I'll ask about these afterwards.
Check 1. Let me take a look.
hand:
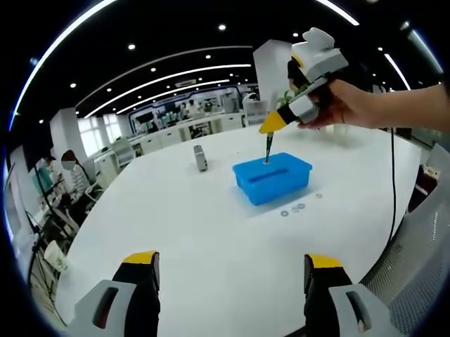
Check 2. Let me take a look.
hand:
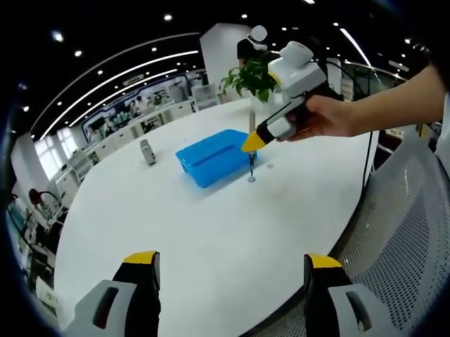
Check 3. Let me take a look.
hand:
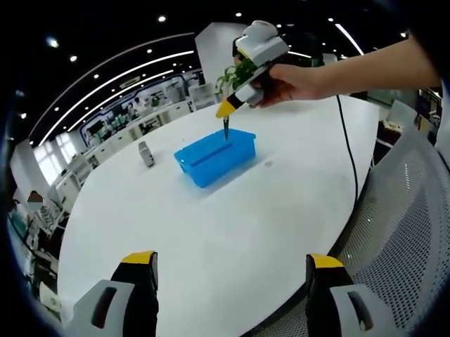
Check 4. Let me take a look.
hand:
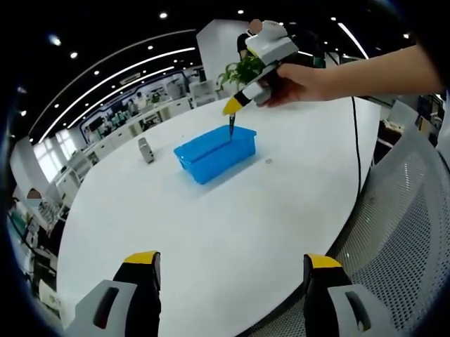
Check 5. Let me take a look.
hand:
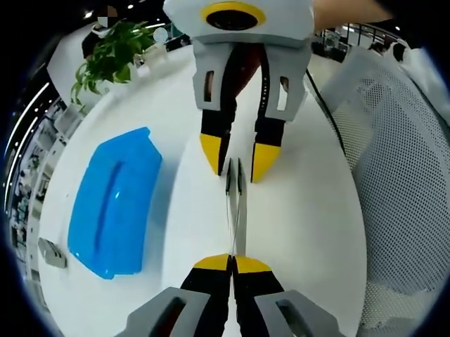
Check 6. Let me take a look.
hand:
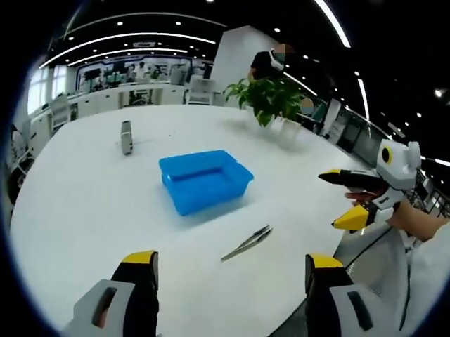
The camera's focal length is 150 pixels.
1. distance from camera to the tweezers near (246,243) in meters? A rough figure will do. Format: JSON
{"value_m": 0.24}
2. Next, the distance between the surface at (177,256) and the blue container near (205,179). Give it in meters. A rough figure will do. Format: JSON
{"value_m": 0.19}
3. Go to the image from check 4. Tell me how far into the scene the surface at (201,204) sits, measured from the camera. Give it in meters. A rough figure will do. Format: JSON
{"value_m": 0.26}
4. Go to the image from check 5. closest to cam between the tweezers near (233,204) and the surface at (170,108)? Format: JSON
{"value": "tweezers near (233,204)"}
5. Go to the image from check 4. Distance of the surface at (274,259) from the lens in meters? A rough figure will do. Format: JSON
{"value_m": 0.16}
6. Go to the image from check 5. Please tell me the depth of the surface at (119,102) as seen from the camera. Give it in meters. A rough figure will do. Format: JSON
{"value_m": 0.37}
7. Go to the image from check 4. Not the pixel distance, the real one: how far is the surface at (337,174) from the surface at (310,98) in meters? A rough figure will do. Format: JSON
{"value_m": 0.15}
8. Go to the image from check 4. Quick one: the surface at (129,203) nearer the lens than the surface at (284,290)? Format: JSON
{"value": false}
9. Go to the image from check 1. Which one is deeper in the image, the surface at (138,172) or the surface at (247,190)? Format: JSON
{"value": "surface at (138,172)"}
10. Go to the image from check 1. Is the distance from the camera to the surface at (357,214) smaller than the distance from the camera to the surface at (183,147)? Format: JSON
{"value": true}
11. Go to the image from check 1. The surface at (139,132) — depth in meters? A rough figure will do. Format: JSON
{"value_m": 4.51}
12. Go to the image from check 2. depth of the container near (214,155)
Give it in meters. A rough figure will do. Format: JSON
{"value_m": 0.39}
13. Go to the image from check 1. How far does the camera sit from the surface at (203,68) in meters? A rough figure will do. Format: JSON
{"value_m": 3.55}
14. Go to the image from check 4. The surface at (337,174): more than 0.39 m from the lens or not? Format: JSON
{"value": false}
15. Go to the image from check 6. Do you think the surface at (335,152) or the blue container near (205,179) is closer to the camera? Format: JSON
{"value": "blue container near (205,179)"}
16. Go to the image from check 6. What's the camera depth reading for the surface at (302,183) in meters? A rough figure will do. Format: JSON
{"value_m": 0.46}
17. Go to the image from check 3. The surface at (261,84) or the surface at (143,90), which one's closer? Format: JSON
{"value": "surface at (261,84)"}
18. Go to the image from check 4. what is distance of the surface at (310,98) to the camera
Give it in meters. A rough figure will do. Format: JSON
{"value_m": 0.19}
